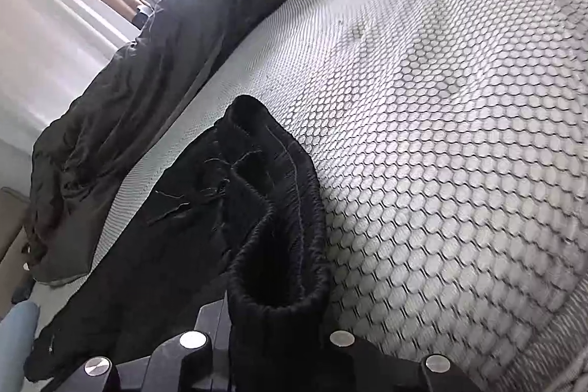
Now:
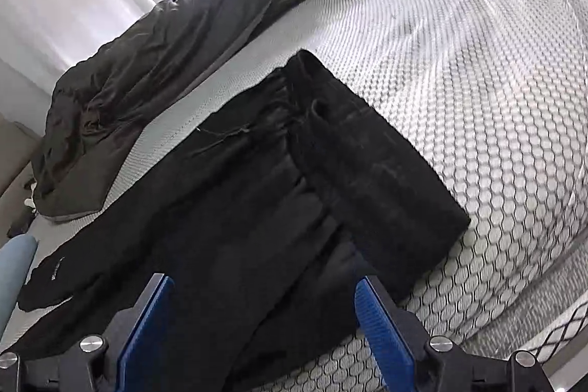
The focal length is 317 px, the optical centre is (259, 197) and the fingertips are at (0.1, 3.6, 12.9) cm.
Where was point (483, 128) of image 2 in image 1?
[446, 146]
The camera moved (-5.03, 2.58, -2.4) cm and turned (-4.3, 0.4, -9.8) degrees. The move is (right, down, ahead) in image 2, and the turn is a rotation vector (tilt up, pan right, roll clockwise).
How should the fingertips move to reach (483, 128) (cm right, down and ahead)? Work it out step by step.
In image 1: (446, 146)
Lens distortion: too large to triangulate
Estimated depth ≈ 18.7 cm
Right of the camera ≈ 16.5 cm
Down from the camera ≈ -5.1 cm
Offset = (right, down, depth) - fingertips = (16.5, -5.1, 18.7) - (0.1, 3.6, 12.9) = (16.4, -8.7, 5.8) cm
Between the fingers? no
